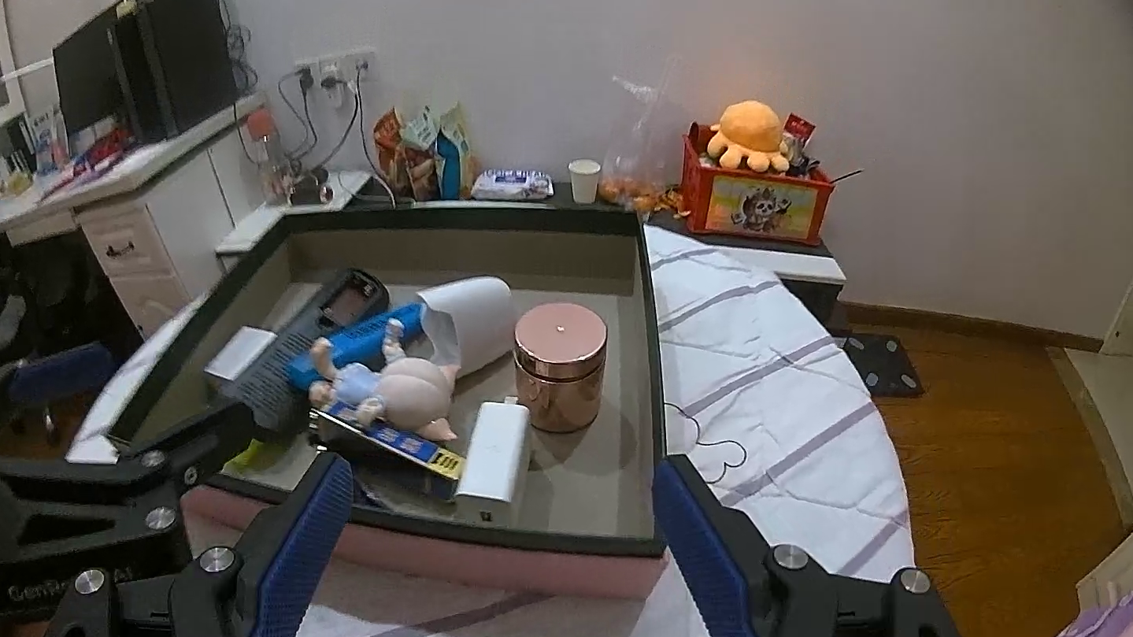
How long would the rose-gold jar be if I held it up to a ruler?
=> 6.7 centimeters
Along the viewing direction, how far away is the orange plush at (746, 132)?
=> 86.7 centimeters
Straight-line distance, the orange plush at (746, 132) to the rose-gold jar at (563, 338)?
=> 91.2 centimeters
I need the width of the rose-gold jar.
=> 4.3 centimeters
